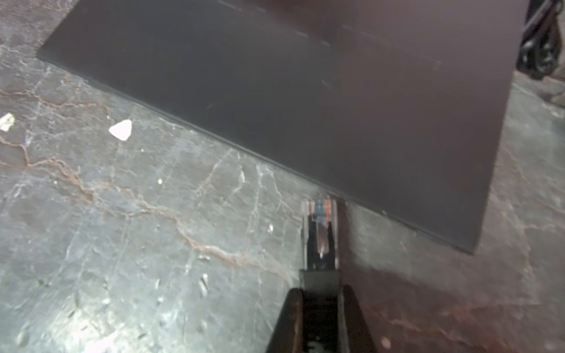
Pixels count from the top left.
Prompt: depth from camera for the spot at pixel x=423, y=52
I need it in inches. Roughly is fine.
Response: 4 inches

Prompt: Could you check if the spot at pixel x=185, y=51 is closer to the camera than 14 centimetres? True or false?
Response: true

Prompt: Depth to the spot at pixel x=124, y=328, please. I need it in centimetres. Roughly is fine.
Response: 11 centimetres

